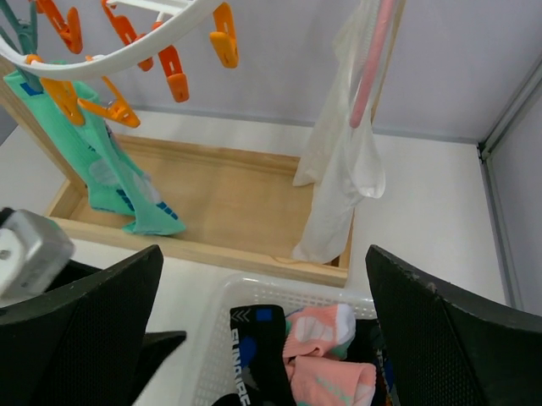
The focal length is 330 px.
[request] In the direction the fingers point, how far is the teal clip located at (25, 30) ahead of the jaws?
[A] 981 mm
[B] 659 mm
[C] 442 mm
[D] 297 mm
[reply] [D]
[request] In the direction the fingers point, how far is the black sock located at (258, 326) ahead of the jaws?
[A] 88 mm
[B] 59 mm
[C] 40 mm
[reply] [A]
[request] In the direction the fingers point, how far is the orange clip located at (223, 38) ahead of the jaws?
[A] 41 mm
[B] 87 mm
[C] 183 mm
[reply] [C]
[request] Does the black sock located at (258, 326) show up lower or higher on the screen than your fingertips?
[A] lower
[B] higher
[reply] [A]
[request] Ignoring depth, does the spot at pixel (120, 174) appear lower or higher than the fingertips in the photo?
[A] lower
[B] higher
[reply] [B]
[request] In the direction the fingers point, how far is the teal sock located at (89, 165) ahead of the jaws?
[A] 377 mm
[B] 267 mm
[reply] [B]
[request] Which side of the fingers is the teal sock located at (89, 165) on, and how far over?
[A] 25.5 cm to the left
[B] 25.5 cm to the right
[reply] [A]
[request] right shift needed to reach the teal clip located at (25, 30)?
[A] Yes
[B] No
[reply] [B]
